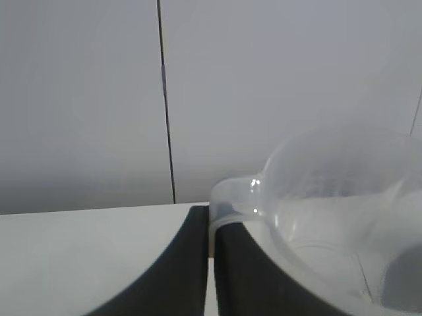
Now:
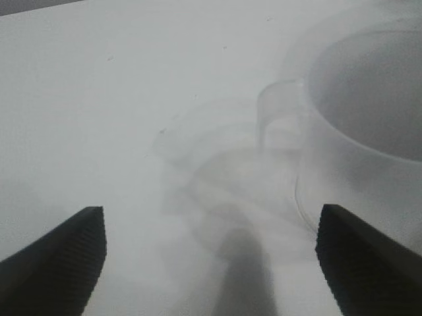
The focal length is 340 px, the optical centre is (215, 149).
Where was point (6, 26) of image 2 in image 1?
[75, 223]
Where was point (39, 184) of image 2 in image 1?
out of view
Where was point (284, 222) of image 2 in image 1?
out of view
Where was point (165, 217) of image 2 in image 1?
out of view
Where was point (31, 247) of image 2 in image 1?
on the gripper
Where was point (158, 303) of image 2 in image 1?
out of view
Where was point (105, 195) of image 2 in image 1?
out of view
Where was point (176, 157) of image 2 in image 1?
out of view
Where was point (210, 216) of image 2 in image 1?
out of view
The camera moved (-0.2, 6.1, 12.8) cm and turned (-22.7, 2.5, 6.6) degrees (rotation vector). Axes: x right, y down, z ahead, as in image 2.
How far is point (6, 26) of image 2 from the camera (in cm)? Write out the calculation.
Same point in image 1: (75, 223)
Lens distortion: small
With the camera's turn undone = (75, 223) rotated by (22.7, -2.5, -6.6) degrees = (61, 104)
Parallax in y = 104 − 26 = 78 px
Pixels from centre = 104 − 149 = -45 px
Depth = (focal length × move down − pixels from centre × move ahead) / parallax = (340 × 6.1 − (-45) × 12.8) / 78 = (2074 − (-576)) / 78 = 2650 / 78 = 34.0 cm
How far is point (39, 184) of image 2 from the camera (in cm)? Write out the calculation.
Same point in image 1: out of view, so can't triangulate
Depth ≈ 19.9 cm
